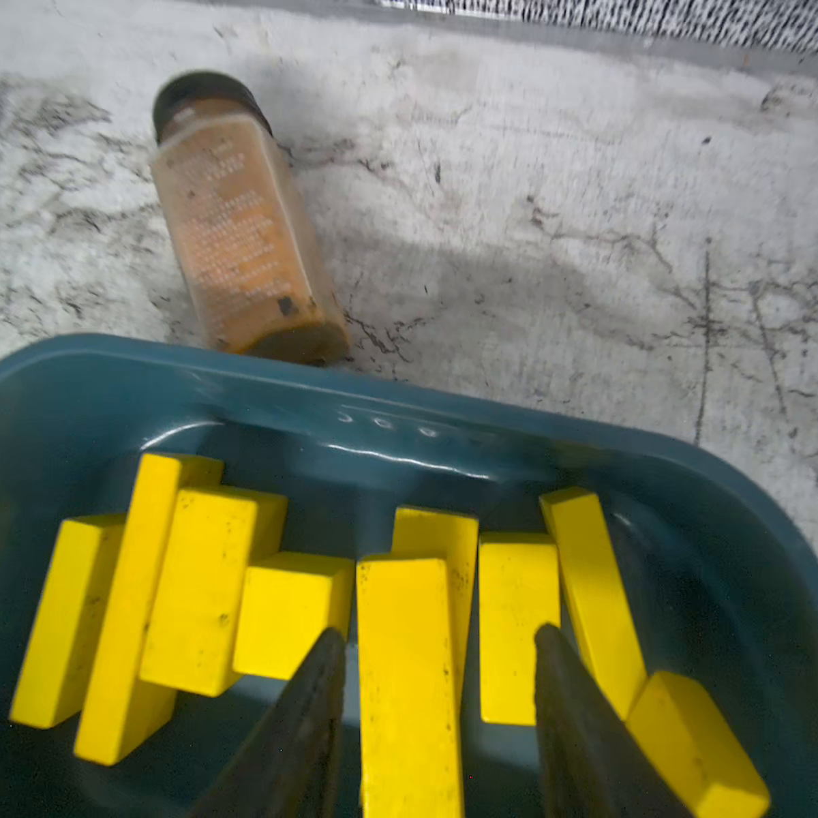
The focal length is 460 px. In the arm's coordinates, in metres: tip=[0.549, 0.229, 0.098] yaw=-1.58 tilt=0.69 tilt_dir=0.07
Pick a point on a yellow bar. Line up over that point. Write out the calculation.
Yellow bar: at (405, 673)
Where the gripper would land: (452, 614)
Gap right in the picture ≈ -0.013 m
Gap up in the picture ≈ -0.015 m
Picture right, in the arm's axes = (cos(yaw), sin(yaw)) = (cos(-1.58), sin(-1.58)) = (-0.009, -1.000)
Picture up, in the arm's axes = (-sin(yaw), cos(yaw)) = (1.000, -0.009)
Move = gap right × picture right + gap up × picture up = -0.013 × (-0.009, -1.000) + (-0.015) × (1.000, -0.009) = (-0.015, 0.013) m
Goal = tip + move = (0.549, 0.229) + (-0.015, 0.013) = (0.534, 0.242) m
Distance to move = √((-0.015)² + 0.013²) = 0.01985 m
Lined up before moving (within 0.02 m)? 0.01985 < 0.02, so yes
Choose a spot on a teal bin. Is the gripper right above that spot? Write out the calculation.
Teal bin: at (37, 382)
Where the gripper would land: (452, 614)
Gap right in the picture ≈ -0.121 m
Gap up in the picture ≈ 0.061 m
Picture right, in the arm's axes = (cos(yaw), sin(yaw)) = (cos(-1.58), sin(-1.58)) = (-0.009, -1.000)
Picture up, in the arm's axes = (-sin(yaw), cos(yaw)) = (1.000, -0.009)
Move = gap right × picture right + gap up × picture up = -0.121 × (-0.009, -1.000) + 0.061 × (1.000, -0.009) = (0.062, 0.120) m
Goal = tip + move = (0.549, 0.229) + (0.062, 0.120) = (0.611, 0.349) m
Distance to move = √(0.062² + 0.120²) = 0.135 m
Lined up (within 0.02 m)? 0.135 ≥ 0.02, so no
